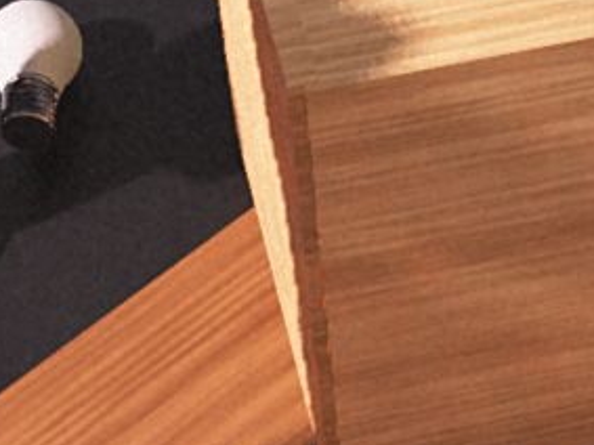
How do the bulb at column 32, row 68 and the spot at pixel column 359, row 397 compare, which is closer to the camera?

spot at pixel column 359, row 397

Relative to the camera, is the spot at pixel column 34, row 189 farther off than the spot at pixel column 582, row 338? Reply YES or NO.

YES

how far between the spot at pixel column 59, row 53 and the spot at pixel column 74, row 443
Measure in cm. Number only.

20.3

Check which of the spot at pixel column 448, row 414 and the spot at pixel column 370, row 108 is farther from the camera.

spot at pixel column 448, row 414

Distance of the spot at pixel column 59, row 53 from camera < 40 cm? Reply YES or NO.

NO

